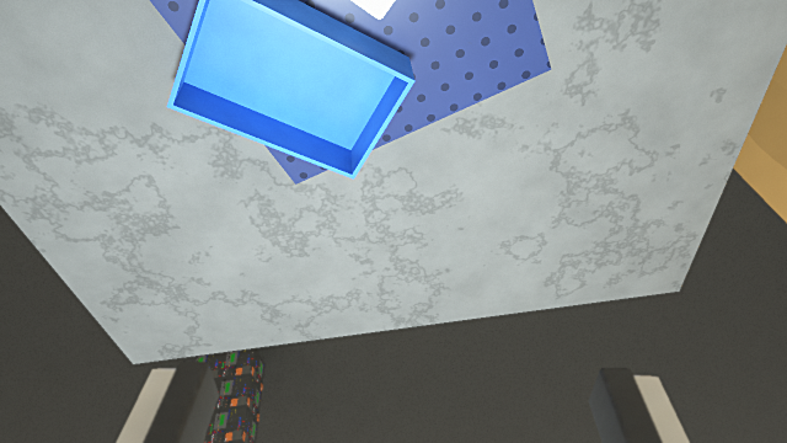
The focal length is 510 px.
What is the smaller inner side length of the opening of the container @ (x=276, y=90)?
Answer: Approx. 86 mm.
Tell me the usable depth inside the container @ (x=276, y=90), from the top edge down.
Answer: Approx. 33 mm.
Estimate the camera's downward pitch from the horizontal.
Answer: Approx. 47 degrees.
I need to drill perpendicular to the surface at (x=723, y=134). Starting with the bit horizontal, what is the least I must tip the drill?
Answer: Approx. 90 degrees.
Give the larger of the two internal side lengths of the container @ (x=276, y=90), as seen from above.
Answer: Approx. 133 mm.
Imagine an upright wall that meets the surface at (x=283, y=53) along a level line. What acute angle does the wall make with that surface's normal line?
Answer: Approx. 0 degrees.
